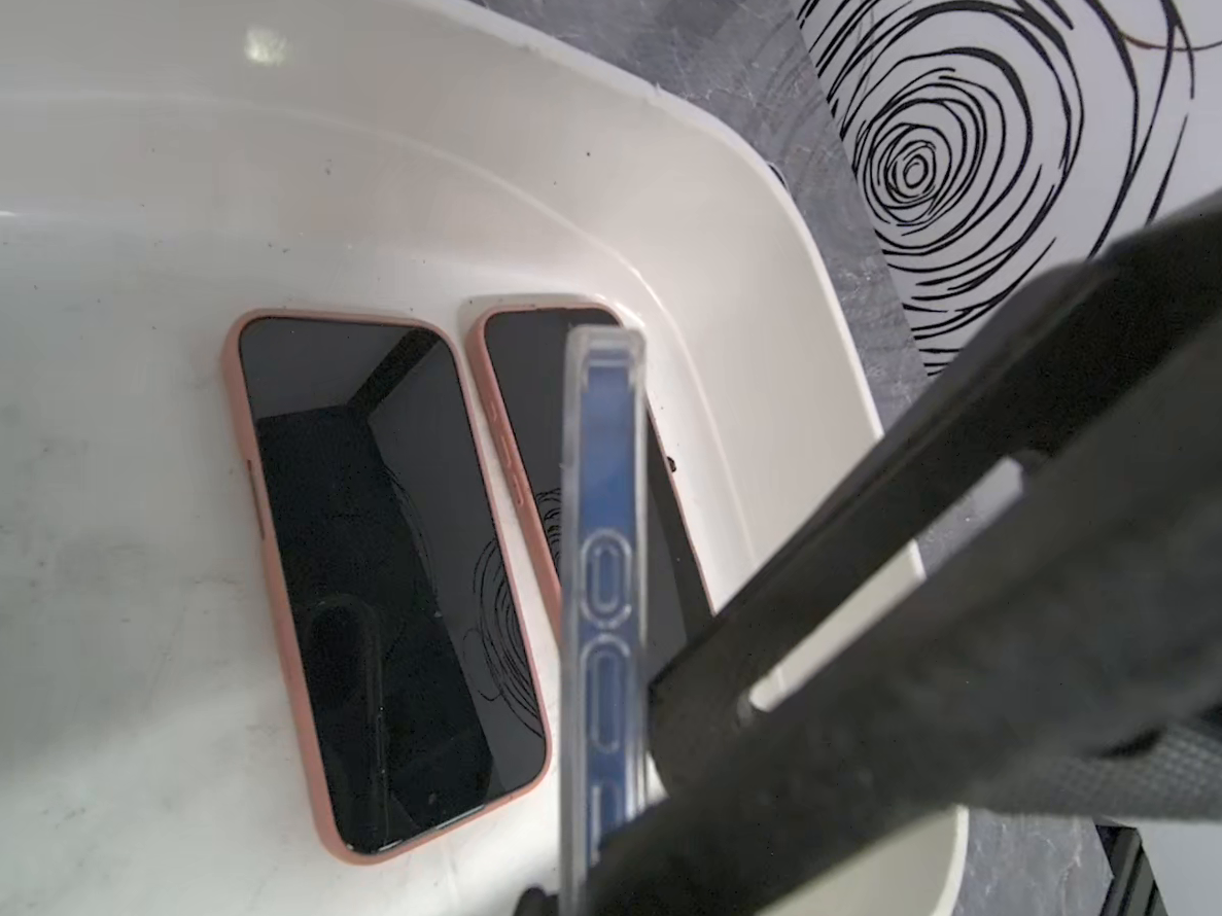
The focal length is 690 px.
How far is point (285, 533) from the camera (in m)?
0.19
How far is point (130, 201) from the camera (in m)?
0.19
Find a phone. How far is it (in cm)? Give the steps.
Position in the image: (604, 586)
Edges: (560, 729), (643, 729)
Apparent span = 643 - 560 = 83 px
Physical span: about 1.0 cm
Distance from the camera = focal length * physical span / apparent span = 690 * 1.0 / 83 = 8.3 cm
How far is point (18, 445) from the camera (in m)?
0.17
